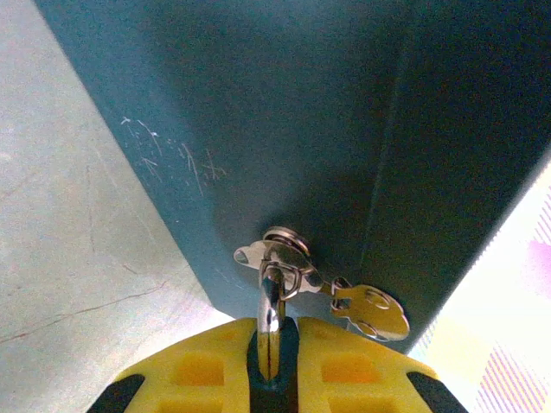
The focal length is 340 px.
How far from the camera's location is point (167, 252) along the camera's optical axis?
0.353 ft

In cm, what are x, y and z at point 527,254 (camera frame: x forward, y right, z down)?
(57.9, 42.9, 8.2)

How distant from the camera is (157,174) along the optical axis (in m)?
0.081

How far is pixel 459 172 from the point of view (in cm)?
4.5

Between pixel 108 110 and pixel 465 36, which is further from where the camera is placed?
pixel 108 110

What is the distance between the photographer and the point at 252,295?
0.383ft

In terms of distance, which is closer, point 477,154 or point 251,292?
point 477,154

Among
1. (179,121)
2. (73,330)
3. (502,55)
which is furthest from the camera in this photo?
(73,330)

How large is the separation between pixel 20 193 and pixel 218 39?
47 millimetres

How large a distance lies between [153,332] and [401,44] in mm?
114

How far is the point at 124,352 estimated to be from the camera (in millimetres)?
105

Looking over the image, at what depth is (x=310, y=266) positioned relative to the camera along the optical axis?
0.248 feet

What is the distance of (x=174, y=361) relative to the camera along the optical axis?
68 millimetres

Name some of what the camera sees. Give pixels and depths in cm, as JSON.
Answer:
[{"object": "latch fitting", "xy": [279, 253], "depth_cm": 7.7}, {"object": "padlock", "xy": [271, 314], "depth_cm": 7.1}]

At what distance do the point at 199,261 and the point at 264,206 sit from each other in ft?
0.167

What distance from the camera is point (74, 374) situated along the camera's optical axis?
3.50 inches

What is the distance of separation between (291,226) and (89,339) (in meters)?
0.064

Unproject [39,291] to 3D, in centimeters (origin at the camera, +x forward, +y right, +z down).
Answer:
(7.2, -5.1, 1.8)
